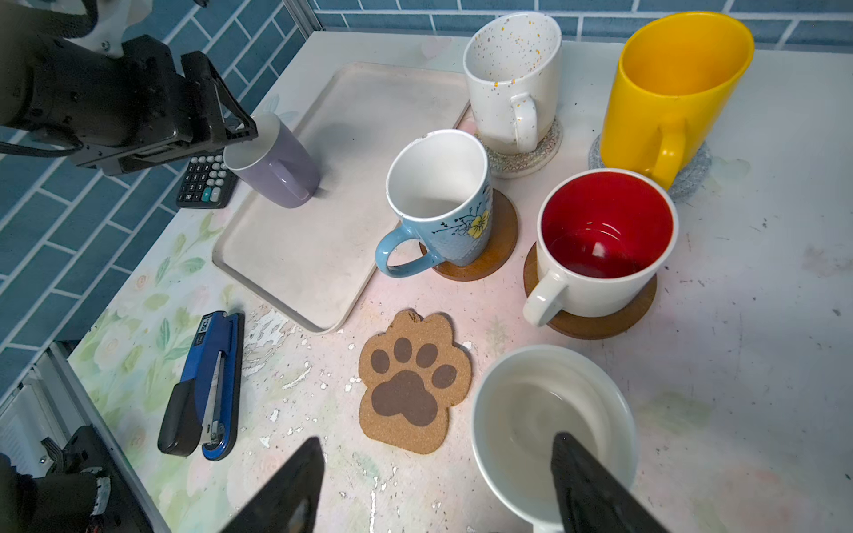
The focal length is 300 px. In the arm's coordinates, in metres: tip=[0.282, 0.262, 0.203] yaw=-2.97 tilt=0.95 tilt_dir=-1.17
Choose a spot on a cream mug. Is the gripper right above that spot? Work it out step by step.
Cream mug: at (545, 416)
Where the gripper would land: (476, 443)
Offset right in the picture ≈ 0.041 m
Offset up in the picture ≈ 0.016 m
Picture right, in the arm's axes = (cos(yaw), sin(yaw)) = (cos(-2.97), sin(-2.97)) = (-0.985, -0.171)
Picture up, in the arm's axes = (-sin(yaw), cos(yaw)) = (0.171, -0.985)
Move = offset right × picture right + offset up × picture up = 0.041 × (-0.985, -0.171) + 0.016 × (0.171, -0.985) = (-0.038, -0.023) m
New position = tip + move = (0.282, 0.262) + (-0.038, -0.023) = (0.244, 0.239) m
Distance to move = √((-0.038)² + (-0.023)²) = 0.044 m
Lined up (within 0.02 m)? 0.044 ≥ 0.02, so no
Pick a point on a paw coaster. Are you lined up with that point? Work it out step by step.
Paw coaster: at (414, 380)
Where the gripper would land: (476, 443)
Offset right in the picture ≈ -0.075 m
Offset up in the picture ≈ 0.048 m
Picture right, in the arm's axes = (cos(yaw), sin(yaw)) = (cos(-2.97), sin(-2.97)) = (-0.985, -0.171)
Picture up, in the arm's axes = (-sin(yaw), cos(yaw)) = (0.171, -0.985)
Move = offset right × picture right + offset up × picture up = -0.075 × (-0.985, -0.171) + 0.048 × (0.171, -0.985) = (0.082, -0.034) m
New position = tip + move = (0.282, 0.262) + (0.082, -0.034) = (0.364, 0.228) m
Distance to move = √(0.082² + (-0.034)²) = 0.089 m
Lined up (within 0.02 m)? 0.089 ≥ 0.02, so no
